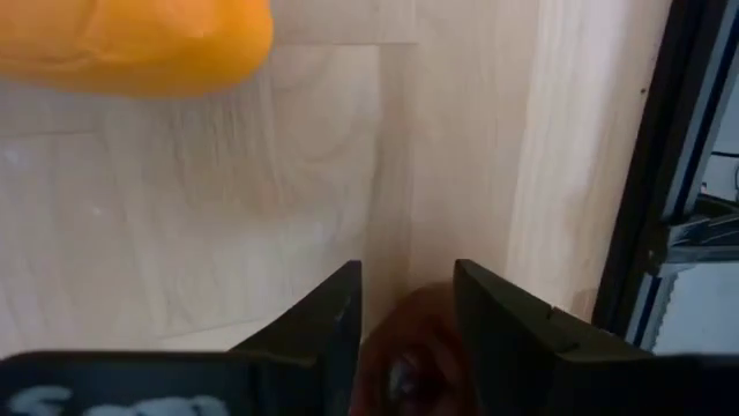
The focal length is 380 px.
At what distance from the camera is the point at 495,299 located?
3.04 inches

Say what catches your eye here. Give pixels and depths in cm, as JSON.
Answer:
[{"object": "dark-red fruit", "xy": [407, 354], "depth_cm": 13.7}]

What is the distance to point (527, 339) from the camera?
0.065 metres

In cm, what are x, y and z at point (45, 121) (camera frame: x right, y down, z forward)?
(-8.3, -2.2, 9.4)

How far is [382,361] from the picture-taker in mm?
140

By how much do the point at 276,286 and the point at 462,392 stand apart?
0.076 metres

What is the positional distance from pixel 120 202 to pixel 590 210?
0.604ft

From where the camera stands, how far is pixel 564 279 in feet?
0.592

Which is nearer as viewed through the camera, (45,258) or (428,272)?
(45,258)

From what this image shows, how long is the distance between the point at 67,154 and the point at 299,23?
0.072 meters

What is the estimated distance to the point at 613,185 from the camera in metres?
0.170

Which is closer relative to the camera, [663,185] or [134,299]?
[134,299]

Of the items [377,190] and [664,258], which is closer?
[377,190]

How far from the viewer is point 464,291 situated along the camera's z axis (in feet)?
0.313

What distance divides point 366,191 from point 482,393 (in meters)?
0.071

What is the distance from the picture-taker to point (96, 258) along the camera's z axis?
0.109m

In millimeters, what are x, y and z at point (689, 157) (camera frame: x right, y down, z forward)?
(138, -23, 159)

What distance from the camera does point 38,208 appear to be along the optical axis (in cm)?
10.0
